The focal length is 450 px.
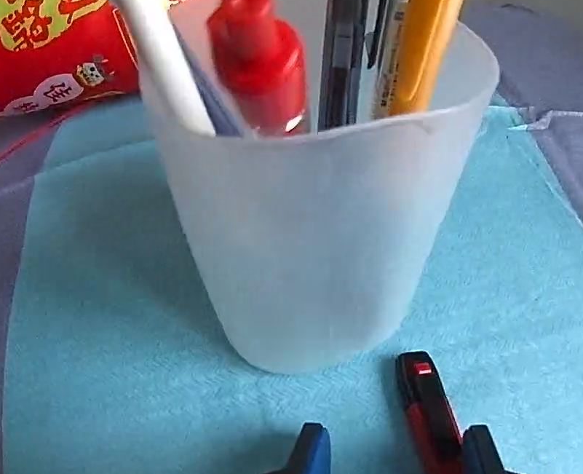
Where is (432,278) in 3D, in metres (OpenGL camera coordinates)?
(0.051, -0.015, -0.156)

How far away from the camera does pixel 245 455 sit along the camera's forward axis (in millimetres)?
122

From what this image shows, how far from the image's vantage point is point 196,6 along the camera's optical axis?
0.314 feet

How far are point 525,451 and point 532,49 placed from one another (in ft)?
0.928

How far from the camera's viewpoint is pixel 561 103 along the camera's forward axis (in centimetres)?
22.8

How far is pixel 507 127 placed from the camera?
21.0cm

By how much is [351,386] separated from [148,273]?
0.086m

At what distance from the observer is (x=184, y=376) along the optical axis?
0.138 metres

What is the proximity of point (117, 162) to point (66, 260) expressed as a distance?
55 millimetres

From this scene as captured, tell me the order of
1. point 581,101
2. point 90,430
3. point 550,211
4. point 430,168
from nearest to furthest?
1. point 430,168
2. point 90,430
3. point 550,211
4. point 581,101

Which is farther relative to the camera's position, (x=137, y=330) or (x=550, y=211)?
(x=550, y=211)

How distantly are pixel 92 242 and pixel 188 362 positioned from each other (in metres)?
0.072

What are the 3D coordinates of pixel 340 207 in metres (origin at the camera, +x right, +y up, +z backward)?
(0.008, 0.005, -0.077)

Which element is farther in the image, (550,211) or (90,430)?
(550,211)

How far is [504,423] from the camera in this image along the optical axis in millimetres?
121

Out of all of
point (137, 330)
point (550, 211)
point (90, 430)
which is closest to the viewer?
point (90, 430)

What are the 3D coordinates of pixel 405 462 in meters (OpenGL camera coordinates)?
(0.032, -0.066, -0.116)

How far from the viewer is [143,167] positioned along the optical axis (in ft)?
0.653

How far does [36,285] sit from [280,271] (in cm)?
12.8

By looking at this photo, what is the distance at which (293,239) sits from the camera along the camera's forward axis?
3.29 inches

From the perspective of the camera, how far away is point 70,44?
0.593 ft

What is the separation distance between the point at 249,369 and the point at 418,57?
0.339 ft
